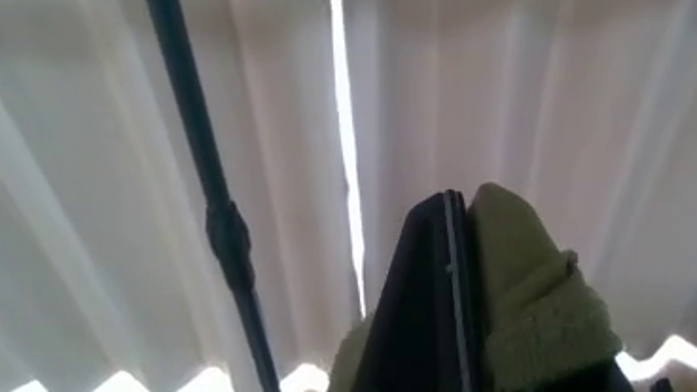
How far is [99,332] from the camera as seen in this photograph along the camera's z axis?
115.6cm

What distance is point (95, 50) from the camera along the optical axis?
2.423ft

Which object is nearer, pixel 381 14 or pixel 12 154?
pixel 381 14

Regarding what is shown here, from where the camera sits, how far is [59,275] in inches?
40.85

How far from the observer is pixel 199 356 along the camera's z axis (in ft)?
4.155

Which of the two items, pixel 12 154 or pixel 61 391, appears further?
pixel 61 391

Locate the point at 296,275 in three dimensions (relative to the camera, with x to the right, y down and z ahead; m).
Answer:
(-0.085, 0.133, 1.044)

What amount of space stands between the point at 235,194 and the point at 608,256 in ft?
1.940

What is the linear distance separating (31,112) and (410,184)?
47.3cm

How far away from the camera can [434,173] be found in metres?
0.865

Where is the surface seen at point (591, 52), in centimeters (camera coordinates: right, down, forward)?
(28.8, -17.1, 72.8)

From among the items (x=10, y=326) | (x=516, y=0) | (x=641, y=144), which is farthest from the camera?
(x=10, y=326)

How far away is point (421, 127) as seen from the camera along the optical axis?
0.808 m

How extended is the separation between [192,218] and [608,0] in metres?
0.617

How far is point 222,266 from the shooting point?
561 mm

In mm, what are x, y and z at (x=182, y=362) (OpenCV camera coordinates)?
(-327, 333, 1262)

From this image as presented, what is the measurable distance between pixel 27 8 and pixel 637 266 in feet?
3.031

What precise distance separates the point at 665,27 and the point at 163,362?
1.040m

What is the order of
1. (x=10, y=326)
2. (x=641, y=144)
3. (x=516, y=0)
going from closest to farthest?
(x=516, y=0)
(x=641, y=144)
(x=10, y=326)

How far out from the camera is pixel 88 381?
1.292 metres

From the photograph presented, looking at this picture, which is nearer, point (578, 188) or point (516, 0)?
point (516, 0)

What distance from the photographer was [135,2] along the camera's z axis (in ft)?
2.222

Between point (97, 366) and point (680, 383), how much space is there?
1.178 m
